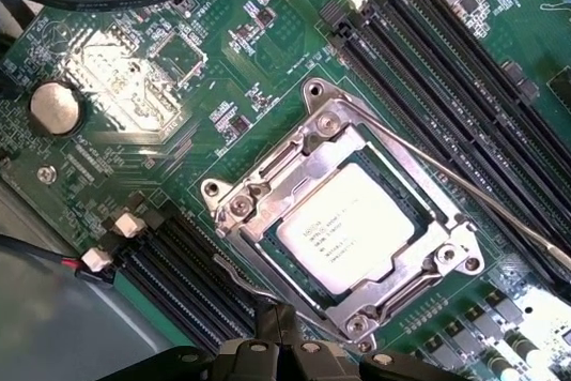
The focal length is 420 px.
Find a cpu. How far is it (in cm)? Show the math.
Location: (349, 231)
Edges: (307, 270), (390, 197)
Size in pixels = sqrt((390 - 307)^2 + (270 - 197)^2) = 111 px
Actual size: about 4.3 cm
Distance = focal length * actual size / size in pixels = 420 * 4.3 / 111 = 16.3 cm
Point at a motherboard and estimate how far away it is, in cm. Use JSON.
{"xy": [168, 84], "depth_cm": 16.5}
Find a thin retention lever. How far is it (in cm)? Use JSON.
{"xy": [479, 194], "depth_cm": 16.1}
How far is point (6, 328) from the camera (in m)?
0.178
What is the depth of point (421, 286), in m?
0.168
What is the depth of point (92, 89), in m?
0.168
